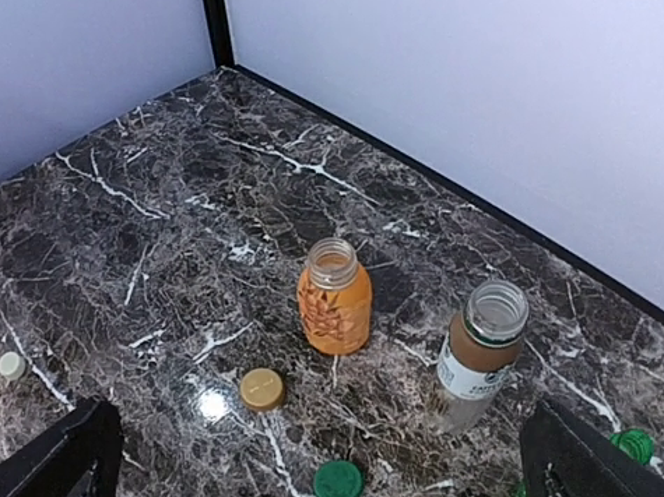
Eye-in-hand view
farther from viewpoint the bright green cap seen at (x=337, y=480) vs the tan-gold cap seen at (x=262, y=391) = tan-gold cap
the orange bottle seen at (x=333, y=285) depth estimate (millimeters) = 369
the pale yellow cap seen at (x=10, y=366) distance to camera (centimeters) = 40.7
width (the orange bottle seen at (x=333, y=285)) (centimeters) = 6.1
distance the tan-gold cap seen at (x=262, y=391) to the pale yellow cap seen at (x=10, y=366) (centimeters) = 27.6
